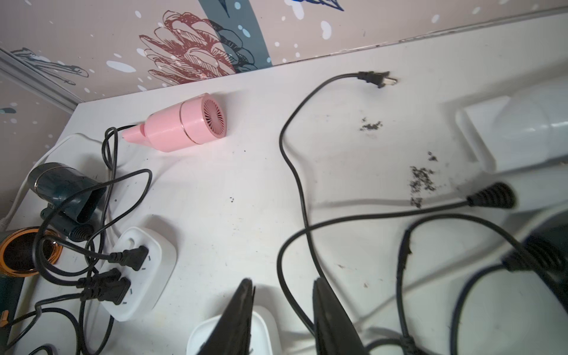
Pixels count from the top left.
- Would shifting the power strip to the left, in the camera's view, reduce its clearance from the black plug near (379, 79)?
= no
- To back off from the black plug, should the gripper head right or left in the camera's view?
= left
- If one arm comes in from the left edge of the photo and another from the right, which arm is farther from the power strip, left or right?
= right
